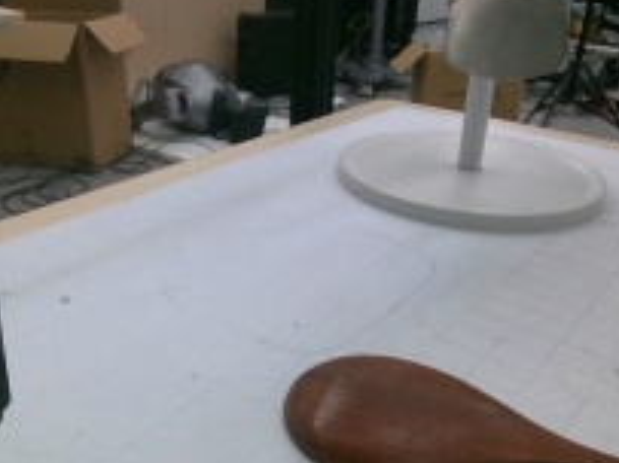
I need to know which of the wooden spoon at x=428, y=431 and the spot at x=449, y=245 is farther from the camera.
It would be the spot at x=449, y=245.
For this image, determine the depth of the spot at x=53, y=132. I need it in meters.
Estimated at 2.271 meters.
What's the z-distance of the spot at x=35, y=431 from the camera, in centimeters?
I'd estimate 25.9 centimeters.
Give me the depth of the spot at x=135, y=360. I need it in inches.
Somewhere near 12.0 inches.
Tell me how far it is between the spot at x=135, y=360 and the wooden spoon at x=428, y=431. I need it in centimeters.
I get 13.8 centimeters.
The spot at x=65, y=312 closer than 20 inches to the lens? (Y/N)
Y
